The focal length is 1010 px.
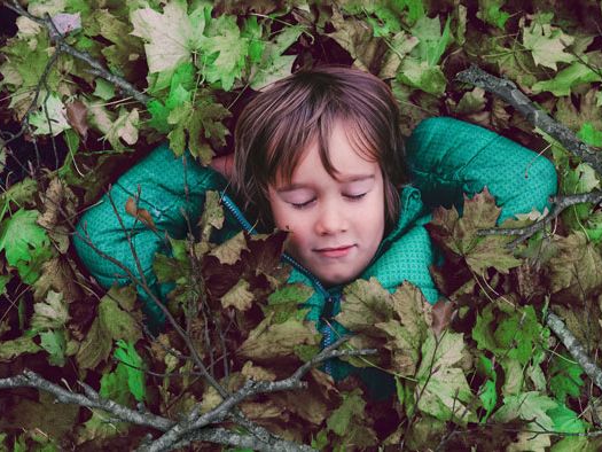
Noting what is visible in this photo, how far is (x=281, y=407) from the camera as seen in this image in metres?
2.56

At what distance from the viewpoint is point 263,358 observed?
2.55 m

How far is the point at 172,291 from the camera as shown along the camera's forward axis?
2574mm

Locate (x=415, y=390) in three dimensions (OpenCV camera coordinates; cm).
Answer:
(29, 41, 252)

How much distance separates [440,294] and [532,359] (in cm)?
30

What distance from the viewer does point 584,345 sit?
106 inches

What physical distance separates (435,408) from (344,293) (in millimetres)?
369

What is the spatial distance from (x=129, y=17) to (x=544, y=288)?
1.32 meters

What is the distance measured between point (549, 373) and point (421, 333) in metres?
0.42

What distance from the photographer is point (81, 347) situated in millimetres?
2665

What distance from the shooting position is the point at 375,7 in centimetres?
273

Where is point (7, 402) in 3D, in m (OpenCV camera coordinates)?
(-0.80, 0.48, 2.79)

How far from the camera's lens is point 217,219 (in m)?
2.52

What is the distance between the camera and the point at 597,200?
271cm

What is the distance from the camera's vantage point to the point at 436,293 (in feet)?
8.52

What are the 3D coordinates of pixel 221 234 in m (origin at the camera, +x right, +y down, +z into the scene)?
(-0.20, 0.02, 2.57)

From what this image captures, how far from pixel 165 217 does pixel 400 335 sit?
662 millimetres

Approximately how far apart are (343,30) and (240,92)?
0.32 meters
